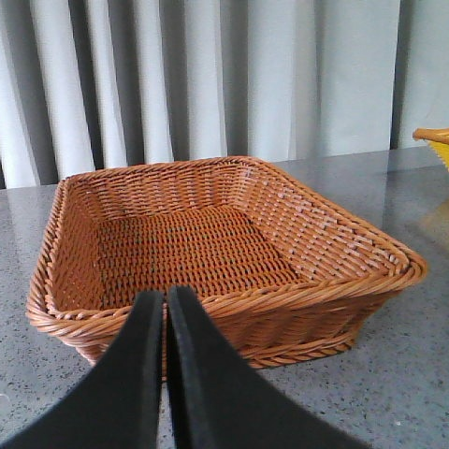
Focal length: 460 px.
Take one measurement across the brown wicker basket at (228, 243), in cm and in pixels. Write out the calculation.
Real size ≈ 25.1 cm
Edge pixels: (39, 256), (426, 267)
Size in the image = √((426 − 39)² + (267 − 256)²) = 387 px
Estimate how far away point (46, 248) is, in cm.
33.8
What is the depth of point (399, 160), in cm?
76.4
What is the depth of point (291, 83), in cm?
74.7
